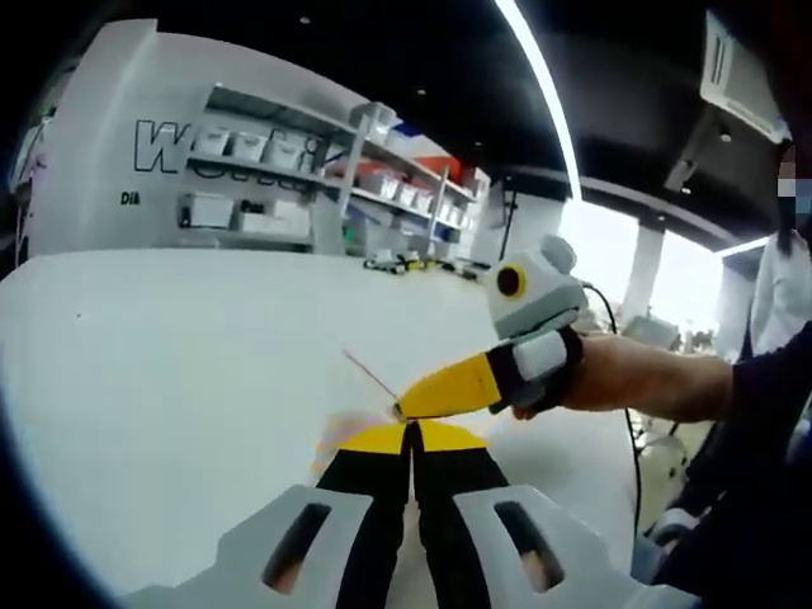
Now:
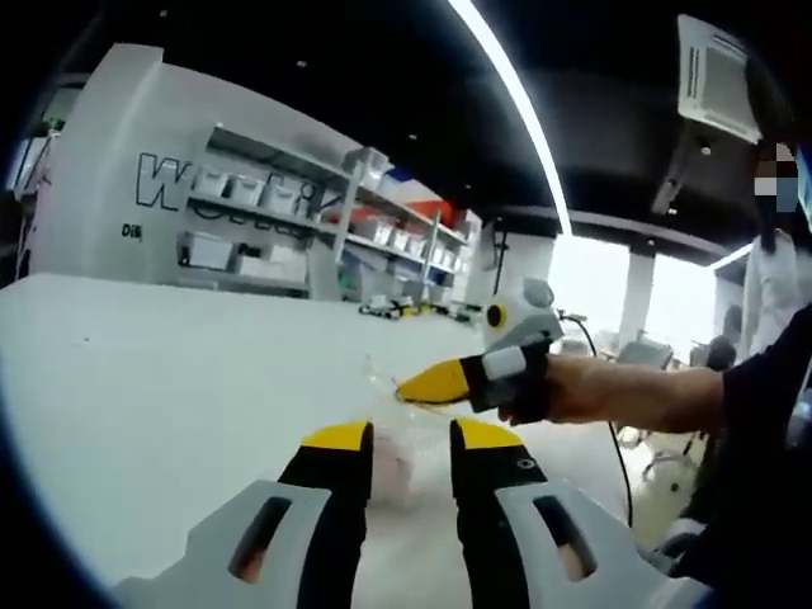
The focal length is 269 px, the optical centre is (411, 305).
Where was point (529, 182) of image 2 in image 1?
[541, 144]
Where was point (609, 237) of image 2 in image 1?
[619, 207]
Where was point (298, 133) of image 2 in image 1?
[302, 89]
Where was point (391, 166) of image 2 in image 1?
[399, 121]
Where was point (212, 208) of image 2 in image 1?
[213, 167]
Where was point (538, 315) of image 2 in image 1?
[567, 286]
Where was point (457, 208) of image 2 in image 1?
[465, 165]
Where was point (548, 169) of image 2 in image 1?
[562, 134]
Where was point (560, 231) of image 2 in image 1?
[570, 196]
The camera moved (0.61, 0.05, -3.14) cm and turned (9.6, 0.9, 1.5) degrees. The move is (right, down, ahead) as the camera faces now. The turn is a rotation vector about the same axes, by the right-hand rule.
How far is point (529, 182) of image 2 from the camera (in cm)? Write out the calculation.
Same point in image 1: (541, 144)
Lens distortion: too large to triangulate
Estimated depth ≈ 365.9 cm
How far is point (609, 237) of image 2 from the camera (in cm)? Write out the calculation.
Same point in image 1: (619, 207)
Lens distortion: too large to triangulate
Estimated depth ≈ 422.7 cm
